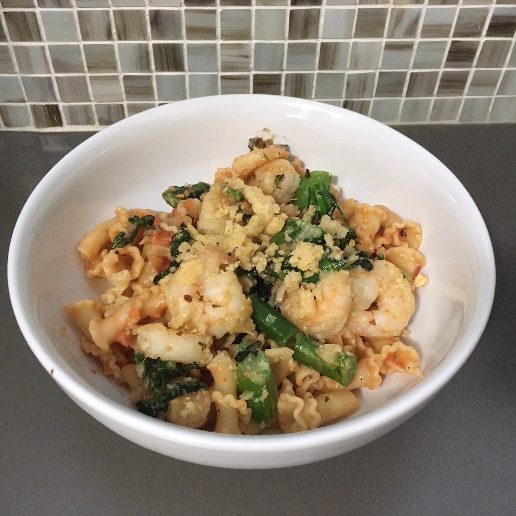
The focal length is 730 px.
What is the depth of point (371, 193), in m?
0.359
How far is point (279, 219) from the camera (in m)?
0.327
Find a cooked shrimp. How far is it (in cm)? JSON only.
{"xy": [207, 296], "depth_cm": 30.0}
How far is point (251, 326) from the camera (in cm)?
30.6
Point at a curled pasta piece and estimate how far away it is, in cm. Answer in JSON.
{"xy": [225, 394], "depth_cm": 28.8}
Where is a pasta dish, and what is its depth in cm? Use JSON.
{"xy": [252, 297], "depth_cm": 31.1}
